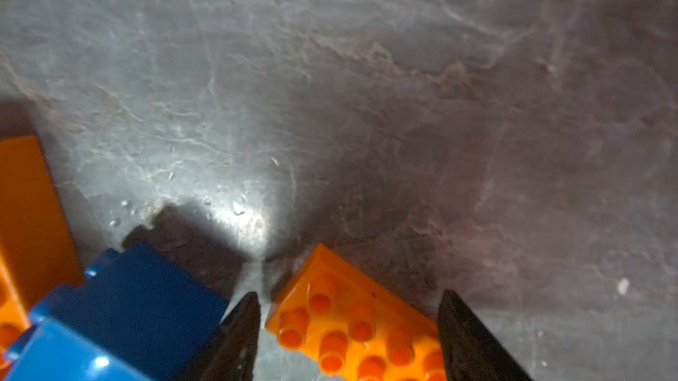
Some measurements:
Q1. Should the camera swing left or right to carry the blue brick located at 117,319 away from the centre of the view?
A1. Right.

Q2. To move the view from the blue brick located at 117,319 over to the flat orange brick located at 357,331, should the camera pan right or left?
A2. Right.

